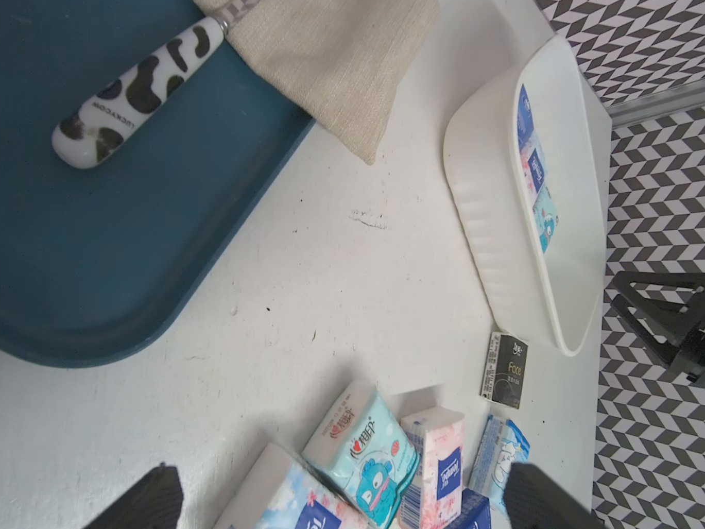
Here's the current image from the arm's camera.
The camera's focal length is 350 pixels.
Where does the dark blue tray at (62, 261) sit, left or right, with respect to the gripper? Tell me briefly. The dark blue tray at (62, 261)? left.
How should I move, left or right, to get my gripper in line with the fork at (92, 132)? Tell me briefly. Left, I think.
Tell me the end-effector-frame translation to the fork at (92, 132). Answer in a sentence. It's 8.2cm left, 7.4cm up and 7.0cm forward in the gripper's frame.
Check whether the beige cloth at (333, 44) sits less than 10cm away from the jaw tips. No.
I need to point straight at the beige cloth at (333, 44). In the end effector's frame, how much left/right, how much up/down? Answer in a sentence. You'd move 0.7cm right and 10.7cm up.
